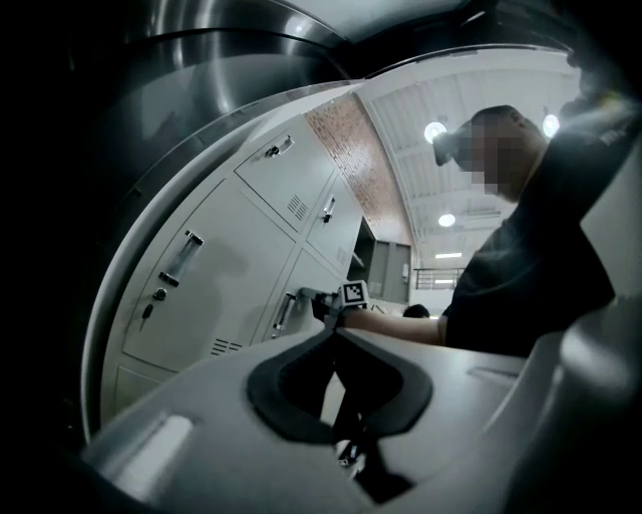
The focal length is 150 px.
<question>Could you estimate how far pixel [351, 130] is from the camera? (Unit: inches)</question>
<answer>71.2 inches</answer>
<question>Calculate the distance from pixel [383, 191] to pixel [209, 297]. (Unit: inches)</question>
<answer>123.3 inches</answer>
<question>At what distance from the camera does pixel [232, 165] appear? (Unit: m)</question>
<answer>0.298 metres</answer>
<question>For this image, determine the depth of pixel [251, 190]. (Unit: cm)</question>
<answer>34.1 centimetres</answer>
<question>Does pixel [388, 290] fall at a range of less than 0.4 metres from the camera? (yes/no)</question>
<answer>no</answer>
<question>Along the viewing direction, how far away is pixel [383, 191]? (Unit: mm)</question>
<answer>2707 millimetres</answer>
